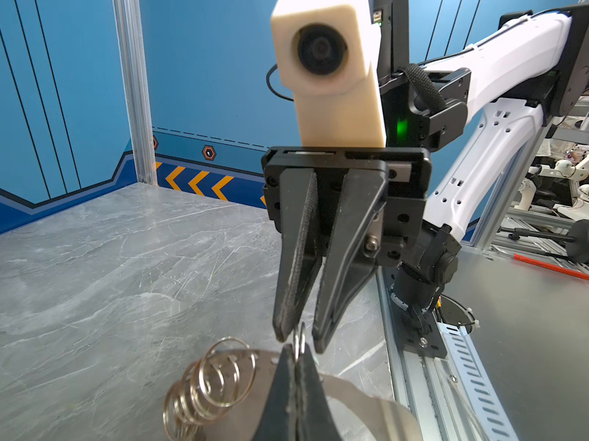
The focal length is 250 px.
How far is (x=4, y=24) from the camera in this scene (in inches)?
17.49

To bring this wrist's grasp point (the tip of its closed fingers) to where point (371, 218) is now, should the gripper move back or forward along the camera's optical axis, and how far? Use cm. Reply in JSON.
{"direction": "forward", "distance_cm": 2.4}

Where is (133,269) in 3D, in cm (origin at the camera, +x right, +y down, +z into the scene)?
(-27.7, 7.8, 43.3)

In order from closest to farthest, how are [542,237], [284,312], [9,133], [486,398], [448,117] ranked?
[284,312]
[448,117]
[486,398]
[9,133]
[542,237]

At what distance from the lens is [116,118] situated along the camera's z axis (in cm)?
69.2

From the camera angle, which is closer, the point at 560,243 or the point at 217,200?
the point at 217,200

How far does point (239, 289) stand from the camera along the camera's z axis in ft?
1.388

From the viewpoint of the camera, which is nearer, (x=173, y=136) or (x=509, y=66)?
(x=509, y=66)

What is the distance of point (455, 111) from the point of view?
0.701 ft

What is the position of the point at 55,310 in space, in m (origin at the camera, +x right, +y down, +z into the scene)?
(-0.326, 0.115, 0.344)

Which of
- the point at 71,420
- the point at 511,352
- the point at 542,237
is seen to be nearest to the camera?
the point at 71,420

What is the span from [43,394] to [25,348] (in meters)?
0.074

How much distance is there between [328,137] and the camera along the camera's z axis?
0.479 feet

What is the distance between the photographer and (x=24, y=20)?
18.47 inches

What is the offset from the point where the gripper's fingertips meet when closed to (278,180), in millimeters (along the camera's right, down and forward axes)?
(-12, -72, 56)

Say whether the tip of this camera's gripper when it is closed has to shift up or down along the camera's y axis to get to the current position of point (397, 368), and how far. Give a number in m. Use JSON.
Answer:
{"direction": "down", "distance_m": 0.138}

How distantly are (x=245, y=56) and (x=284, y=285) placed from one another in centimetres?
68.7

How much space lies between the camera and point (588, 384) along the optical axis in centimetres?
35.1

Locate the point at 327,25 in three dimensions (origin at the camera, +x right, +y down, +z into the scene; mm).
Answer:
(11, -63, 83)

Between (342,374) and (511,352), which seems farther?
(511,352)

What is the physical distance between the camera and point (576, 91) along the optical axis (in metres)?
0.307

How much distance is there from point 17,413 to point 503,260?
0.900 meters

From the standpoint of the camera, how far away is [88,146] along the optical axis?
2.073 ft

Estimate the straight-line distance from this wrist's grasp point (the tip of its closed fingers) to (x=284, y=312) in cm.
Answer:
1.6

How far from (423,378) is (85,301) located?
0.480 m

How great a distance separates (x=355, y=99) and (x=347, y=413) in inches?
11.58

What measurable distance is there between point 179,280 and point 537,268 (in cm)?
83.3
